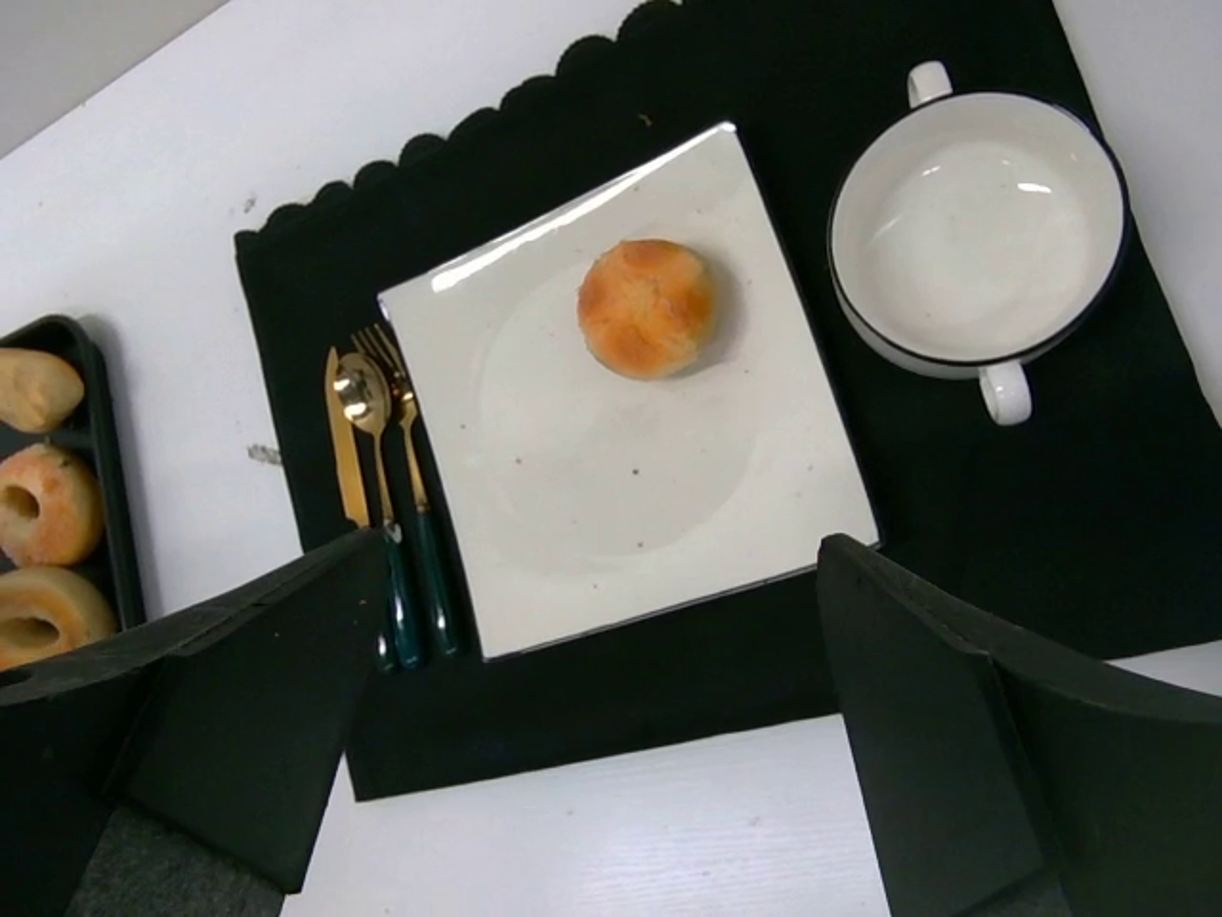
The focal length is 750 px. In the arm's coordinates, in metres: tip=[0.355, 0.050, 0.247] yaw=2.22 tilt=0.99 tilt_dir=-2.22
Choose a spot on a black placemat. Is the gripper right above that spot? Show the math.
Black placemat: pixel (1072, 520)
Spot straight below the gripper: (795, 525)
Error right in the image ≈ 0.112 m
Error up in the image ≈ 0.003 m
Image right, in the arm's axes = (cos(yaw), sin(yaw)) = (cos(2.22), sin(2.22)) = (-0.605, 0.797)
Image up, in the arm's axes = (-sin(yaw), cos(yaw)) = (-0.797, -0.605)
Move = error right · image right + error up · image up = 0.112 · (-0.605, 0.797) + 0.003 · (-0.797, -0.605) = (-0.070, 0.087) m
New position = tip + move = (0.355, 0.050) + (-0.070, 0.087) = (0.285, 0.137) m
Distance to move = √((-0.070)² + 0.087²) = 0.112 m
Lined up (within 0.02 m)? 0.112 ≥ 0.02, so no
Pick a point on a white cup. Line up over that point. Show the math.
White cup: pixel (978, 234)
Spot straight below the gripper: (795, 525)
Error right in the image ≈ 0.081 m
Error up in the image ≈ 0.126 m
Image right, in the arm's axes = (cos(yaw), sin(yaw)) = (cos(2.22), sin(2.22)) = (-0.605, 0.797)
Image up, in the arm's axes = (-sin(yaw), cos(yaw)) = (-0.797, -0.605)
Move = error right · image right + error up · image up = 0.081 · (-0.605, 0.797) + 0.126 · (-0.797, -0.605) = (-0.149, -0.012) m
New position = tip + move = (0.355, 0.050) + (-0.149, -0.012) = (0.206, 0.038) m
Distance to move = √((-0.149)² + (-0.012)²) = 0.149 m
Lined up before the move (within 0.02 m)? 0.149 ≥ 0.02, so no
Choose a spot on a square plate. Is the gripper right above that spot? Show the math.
Square plate: pixel (613, 497)
Spot straight below the gripper: (795, 525)
Error right in the image ≈ -0.092 m
Error up in the image ≈ 0.012 m
Image right, in the arm's axes = (cos(yaw), sin(yaw)) = (cos(2.22), sin(2.22)) = (-0.605, 0.797)
Image up, in the arm's axes = (-sin(yaw), cos(yaw)) = (-0.797, -0.605)
Move = error right · image right + error up · image up = -0.092 · (-0.605, 0.797) + 0.012 · (-0.797, -0.605) = (0.046, -0.081) m
New position = tip + move = (0.355, 0.050) + (0.046, -0.081) = (0.401, -0.031) m
Distance to move = √(0.046² + (-0.081)²) = 0.093 m
Lined up (within 0.02 m)? 0.093 ≥ 0.02, so no
